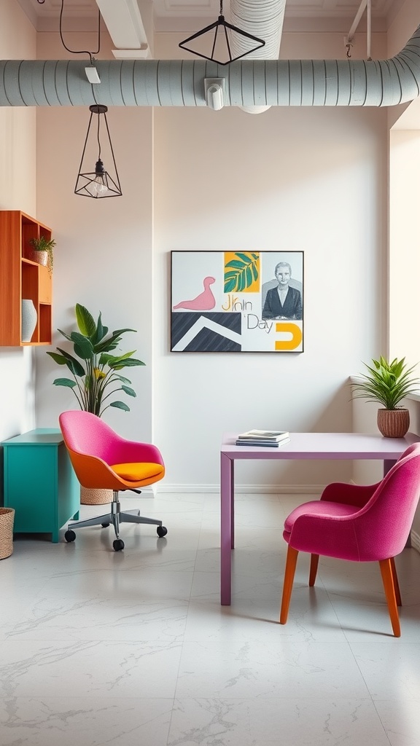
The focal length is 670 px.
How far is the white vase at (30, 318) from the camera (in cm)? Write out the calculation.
Opposite edges: (29, 299), (29, 342)
Actual span ≈ 30.3 cm
Apparent span = 342 - 299 = 43 px
Distance = focal length × actual span / apparent span = 670 × 30.3 / 43 = 472.1 cm
